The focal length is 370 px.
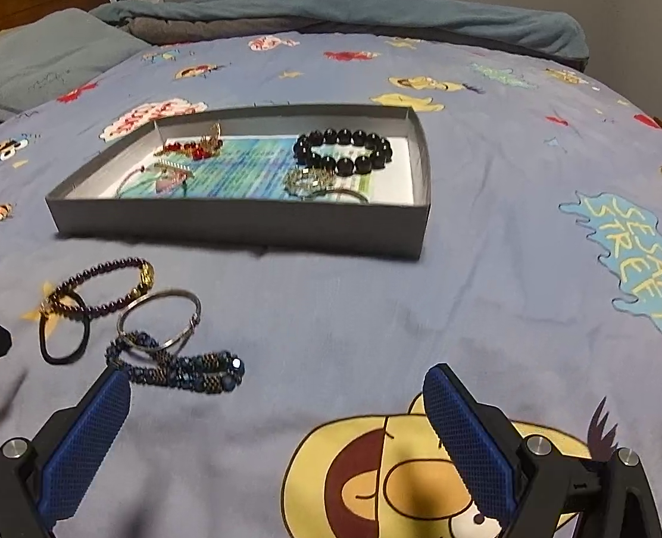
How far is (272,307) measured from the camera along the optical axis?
186mm

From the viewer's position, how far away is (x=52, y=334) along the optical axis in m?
0.18

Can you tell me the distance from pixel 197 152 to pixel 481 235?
274 millimetres

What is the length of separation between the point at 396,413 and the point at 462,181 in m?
0.21

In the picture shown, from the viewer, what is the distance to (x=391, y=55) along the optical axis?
0.73 metres

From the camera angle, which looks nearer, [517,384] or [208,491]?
[208,491]

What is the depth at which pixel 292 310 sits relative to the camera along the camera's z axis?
0.18 meters

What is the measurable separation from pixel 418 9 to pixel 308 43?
0.42m

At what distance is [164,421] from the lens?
0.14 meters

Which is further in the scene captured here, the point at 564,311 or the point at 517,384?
the point at 564,311

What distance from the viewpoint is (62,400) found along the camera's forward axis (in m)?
0.15

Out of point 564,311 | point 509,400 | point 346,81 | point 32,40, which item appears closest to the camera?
point 509,400

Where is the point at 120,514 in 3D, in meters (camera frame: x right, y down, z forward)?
(-0.083, 0.104, 0.108)

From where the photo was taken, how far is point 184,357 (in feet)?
0.53

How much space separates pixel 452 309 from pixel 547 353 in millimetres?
57

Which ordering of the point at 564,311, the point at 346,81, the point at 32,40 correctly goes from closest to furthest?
the point at 564,311 → the point at 346,81 → the point at 32,40

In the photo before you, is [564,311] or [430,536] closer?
[430,536]

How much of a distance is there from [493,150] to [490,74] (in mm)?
438

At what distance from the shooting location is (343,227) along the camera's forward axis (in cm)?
20.6

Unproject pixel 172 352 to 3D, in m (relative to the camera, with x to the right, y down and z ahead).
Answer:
(-0.077, 0.042, 0.166)

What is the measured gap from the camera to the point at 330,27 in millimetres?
1016

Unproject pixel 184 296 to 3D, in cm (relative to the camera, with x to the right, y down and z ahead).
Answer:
(-8.2, 1.6, 19.3)

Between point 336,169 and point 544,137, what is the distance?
280 millimetres
